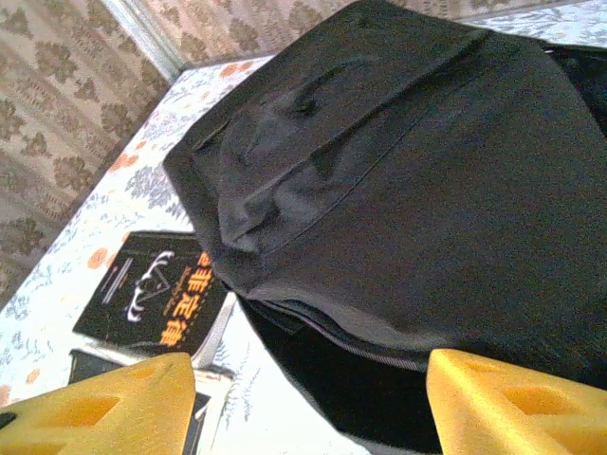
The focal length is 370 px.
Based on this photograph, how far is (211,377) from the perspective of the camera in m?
0.328

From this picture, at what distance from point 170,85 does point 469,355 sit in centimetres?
90.3

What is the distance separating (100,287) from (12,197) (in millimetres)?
311

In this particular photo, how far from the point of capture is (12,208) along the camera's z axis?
0.621m

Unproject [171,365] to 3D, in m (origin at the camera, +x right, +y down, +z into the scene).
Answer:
(-0.030, 0.031, 0.082)

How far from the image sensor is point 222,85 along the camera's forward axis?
668mm

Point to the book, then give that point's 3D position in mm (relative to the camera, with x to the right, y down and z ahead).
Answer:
[156,289], at (-169, 71, 418)

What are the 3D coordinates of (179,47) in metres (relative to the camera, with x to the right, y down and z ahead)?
(-0.272, -0.385, 0.788)

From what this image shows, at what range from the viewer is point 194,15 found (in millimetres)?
698

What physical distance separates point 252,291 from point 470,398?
146mm

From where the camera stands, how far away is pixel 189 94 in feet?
2.315

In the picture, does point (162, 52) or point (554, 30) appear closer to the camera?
point (554, 30)

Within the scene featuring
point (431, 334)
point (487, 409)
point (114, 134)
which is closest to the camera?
point (487, 409)

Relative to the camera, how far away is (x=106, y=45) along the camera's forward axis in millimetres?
715

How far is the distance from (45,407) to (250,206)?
17.0 cm

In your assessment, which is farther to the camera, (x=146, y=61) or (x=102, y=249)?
(x=146, y=61)

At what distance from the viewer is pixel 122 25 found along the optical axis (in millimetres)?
733

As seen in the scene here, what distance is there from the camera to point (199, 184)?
0.997ft
